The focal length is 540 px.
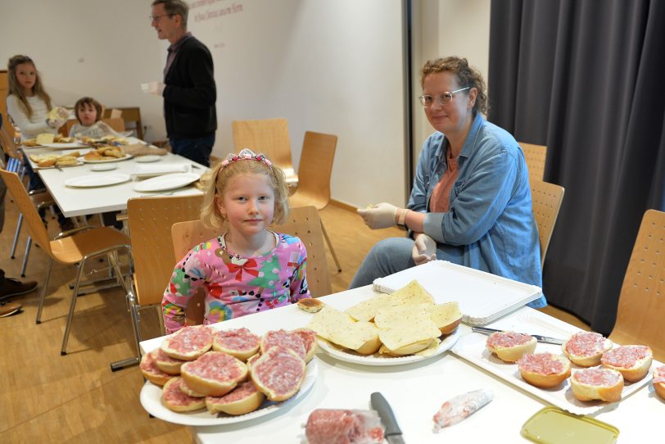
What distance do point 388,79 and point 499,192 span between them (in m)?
2.62

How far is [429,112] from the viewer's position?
6.28ft

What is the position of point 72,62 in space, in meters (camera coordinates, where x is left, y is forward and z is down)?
(3.82, 7.99, -2.34)

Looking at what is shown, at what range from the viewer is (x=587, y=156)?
9.00 feet

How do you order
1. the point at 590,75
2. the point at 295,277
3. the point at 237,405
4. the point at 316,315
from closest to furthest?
the point at 237,405, the point at 316,315, the point at 295,277, the point at 590,75

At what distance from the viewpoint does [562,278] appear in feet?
9.76

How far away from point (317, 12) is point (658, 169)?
350 cm

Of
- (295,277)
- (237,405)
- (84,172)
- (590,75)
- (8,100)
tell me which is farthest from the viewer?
(8,100)

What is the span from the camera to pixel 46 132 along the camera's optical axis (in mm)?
4594

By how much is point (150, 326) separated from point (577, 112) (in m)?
2.50

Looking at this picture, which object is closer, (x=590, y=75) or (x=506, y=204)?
(x=506, y=204)

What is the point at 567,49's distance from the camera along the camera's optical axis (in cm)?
273

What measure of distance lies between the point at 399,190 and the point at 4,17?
6.43 meters

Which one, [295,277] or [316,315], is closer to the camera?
[316,315]

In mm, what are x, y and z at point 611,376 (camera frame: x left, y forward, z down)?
(-452, 882, 250)

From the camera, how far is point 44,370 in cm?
256

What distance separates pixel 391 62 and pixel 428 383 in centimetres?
353

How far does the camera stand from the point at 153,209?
2.06 m

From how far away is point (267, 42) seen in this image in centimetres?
593

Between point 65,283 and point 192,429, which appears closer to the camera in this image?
point 192,429

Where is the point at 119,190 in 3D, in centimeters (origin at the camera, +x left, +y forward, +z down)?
(103, 263, -15)

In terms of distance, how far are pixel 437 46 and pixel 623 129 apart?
5.34ft

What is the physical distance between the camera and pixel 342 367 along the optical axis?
1.02 m
